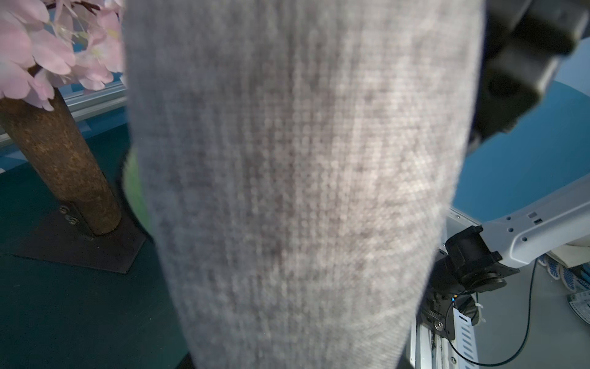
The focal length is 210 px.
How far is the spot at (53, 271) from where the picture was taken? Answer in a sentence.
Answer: Judging by eye, the spot at (53, 271) is 27.0 centimeters from the camera.
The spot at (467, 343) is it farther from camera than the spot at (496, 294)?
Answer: No
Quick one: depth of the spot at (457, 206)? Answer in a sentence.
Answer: Along the camera's viewing axis, the spot at (457, 206) is 60.2 centimeters out.
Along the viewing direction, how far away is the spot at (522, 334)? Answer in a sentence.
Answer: In camera coordinates, the spot at (522, 334) has a depth of 42.4 centimeters.
